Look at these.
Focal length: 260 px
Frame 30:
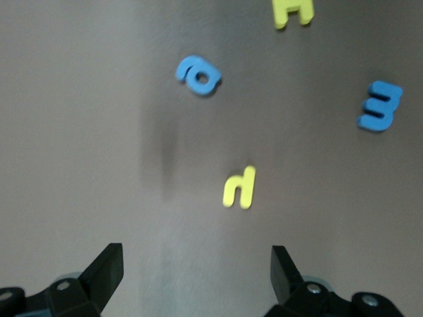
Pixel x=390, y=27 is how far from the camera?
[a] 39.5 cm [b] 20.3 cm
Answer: [b]
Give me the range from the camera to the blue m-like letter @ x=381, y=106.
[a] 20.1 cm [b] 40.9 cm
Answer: [a]
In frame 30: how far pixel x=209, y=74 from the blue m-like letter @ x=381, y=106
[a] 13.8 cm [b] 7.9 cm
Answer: [a]
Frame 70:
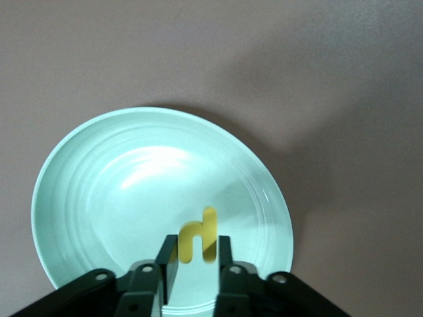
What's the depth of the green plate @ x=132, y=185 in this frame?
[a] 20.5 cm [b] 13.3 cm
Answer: [a]
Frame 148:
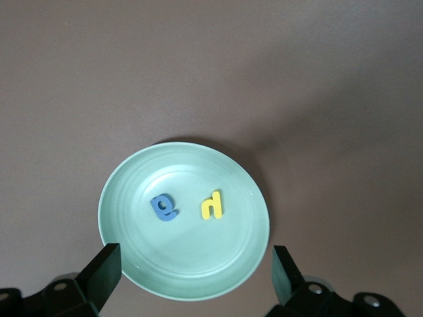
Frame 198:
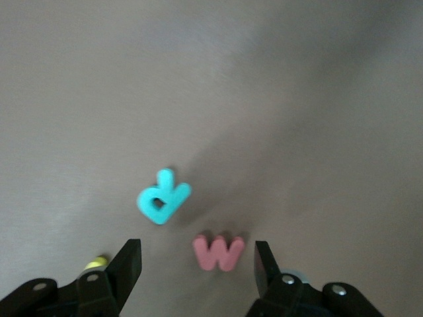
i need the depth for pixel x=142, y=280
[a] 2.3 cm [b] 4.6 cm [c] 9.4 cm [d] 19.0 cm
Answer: [d]
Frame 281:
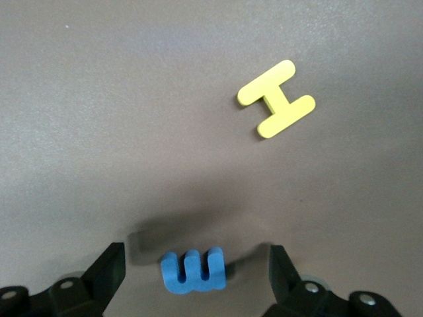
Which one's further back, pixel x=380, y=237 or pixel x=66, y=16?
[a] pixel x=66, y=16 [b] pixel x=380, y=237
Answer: [b]
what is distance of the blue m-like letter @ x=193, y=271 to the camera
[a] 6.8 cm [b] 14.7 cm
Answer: [b]
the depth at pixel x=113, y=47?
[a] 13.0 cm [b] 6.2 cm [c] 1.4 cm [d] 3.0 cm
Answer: [a]
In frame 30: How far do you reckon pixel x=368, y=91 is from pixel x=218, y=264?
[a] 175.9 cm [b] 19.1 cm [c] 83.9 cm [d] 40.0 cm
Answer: [b]
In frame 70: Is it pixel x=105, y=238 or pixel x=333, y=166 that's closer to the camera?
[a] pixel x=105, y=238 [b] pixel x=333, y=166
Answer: [b]
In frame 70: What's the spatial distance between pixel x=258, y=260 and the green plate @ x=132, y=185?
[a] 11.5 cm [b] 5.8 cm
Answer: [a]
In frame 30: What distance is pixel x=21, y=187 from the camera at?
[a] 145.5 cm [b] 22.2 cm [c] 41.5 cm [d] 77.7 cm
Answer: [b]
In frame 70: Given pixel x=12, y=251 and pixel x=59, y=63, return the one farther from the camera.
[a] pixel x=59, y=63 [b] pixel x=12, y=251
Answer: [b]
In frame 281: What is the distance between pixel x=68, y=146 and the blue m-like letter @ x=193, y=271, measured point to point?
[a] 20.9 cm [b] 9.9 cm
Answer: [b]
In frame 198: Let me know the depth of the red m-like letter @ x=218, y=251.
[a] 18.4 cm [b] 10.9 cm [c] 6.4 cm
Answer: [a]
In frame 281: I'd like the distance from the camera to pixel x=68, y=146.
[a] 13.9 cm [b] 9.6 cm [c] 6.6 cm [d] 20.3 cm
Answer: [a]
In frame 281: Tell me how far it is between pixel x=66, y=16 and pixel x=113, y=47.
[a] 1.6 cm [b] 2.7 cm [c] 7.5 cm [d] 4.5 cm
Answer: [b]
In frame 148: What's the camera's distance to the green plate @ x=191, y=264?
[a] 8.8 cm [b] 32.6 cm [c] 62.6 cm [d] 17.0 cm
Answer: [b]
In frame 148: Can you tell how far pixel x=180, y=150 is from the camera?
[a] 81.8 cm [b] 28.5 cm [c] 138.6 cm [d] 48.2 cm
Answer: [b]
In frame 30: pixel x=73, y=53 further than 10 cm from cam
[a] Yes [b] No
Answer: [a]
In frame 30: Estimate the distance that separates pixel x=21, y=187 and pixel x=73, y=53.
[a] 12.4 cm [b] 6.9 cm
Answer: [a]
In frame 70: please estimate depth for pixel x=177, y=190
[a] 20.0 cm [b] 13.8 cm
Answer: [a]
